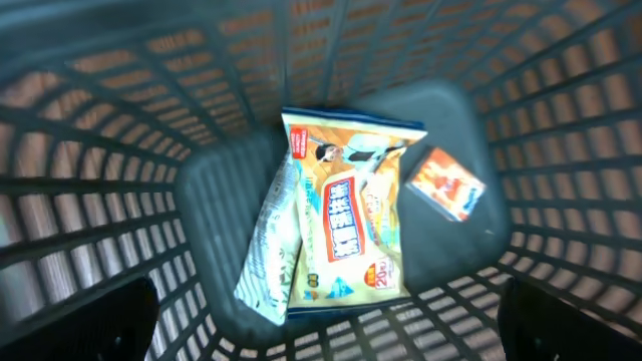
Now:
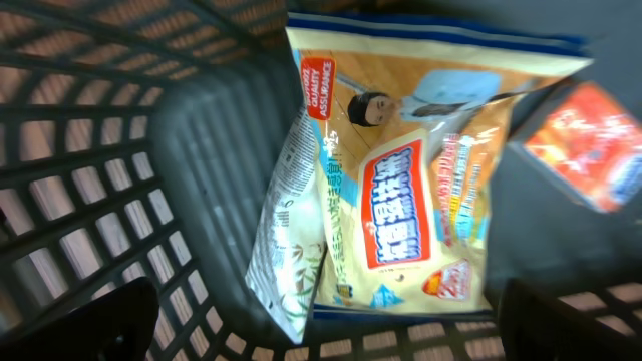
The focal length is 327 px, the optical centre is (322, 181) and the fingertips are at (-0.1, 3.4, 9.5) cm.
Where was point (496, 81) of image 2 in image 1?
[387, 140]
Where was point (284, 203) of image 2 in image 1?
[274, 217]
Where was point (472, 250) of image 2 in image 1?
[393, 252]
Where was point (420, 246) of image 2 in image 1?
[360, 244]
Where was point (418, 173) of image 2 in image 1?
[354, 197]
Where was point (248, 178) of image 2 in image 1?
[241, 214]
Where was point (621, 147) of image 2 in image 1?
[460, 182]
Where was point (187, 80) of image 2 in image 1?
[206, 146]
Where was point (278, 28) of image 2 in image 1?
[270, 117]
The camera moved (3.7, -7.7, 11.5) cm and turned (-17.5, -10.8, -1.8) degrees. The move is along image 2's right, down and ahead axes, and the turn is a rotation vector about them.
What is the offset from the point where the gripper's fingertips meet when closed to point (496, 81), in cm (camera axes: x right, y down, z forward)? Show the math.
Same point in image 1: (387, 140)
Lens distortion: small
With the camera's turn undone = (387, 140) rotated by (17.5, 10.8, 1.8) degrees = (468, 28)
Parallax in y = 28 - 81 = -53 px
Pixels from centre = 28 - 181 = -153 px
Depth = (focal length * move down - pixels from centre * move ahead) / parallax = (327 * (-7.7) - (-153) * 11.5) / (-53) = (-2517.9 - (-1759.5)) / (-53) = -758.4 / (-53) = 14.3 cm
Right of the camera = (x - centre x) * depth / focal length = (496 - 322) * 14.3 / 327 = 7.6 cm
Down from the camera = (y - centre y) * depth / focal length = (81 - 181) * 14.3 / 327 = -4.4 cm
Offset = (right, down, depth) - fingertips = (7.6, -4.4, 14.3) - (-0.1, 3.4, 9.5) = (7.7, -7.8, 4.8) cm
Between the fingers? no
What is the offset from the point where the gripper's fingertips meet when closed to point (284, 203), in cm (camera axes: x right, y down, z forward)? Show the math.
Same point in image 1: (274, 217)
Lens distortion: small
With the camera's turn undone = (274, 217) rotated by (17.5, 10.8, 1.8) degrees = (337, 115)
Parallax in y = 115 - 203 = -88 px
Pixels from centre = 115 - 181 = -66 px
Depth = (focal length * move down - pixels from centre * move ahead) / parallax = (327 * (-7.7) - (-66) * 11.5) / (-88) = (-2517.9 - (-759)) / (-88) = -1758.9 / (-88) = 20.0 cm
Right of the camera = (x - centre x) * depth / focal length = (284 - 322) * 20.0 / 327 = -2.3 cm
Down from the camera = (y - centre y) * depth / focal length = (203 - 181) * 20.0 / 327 = 1.3 cm
Offset = (right, down, depth) - fingertips = (-2.3, 1.3, 20.0) - (-0.1, 3.4, 9.5) = (-2.2, -2.1, 10.5) cm
Between the fingers? no
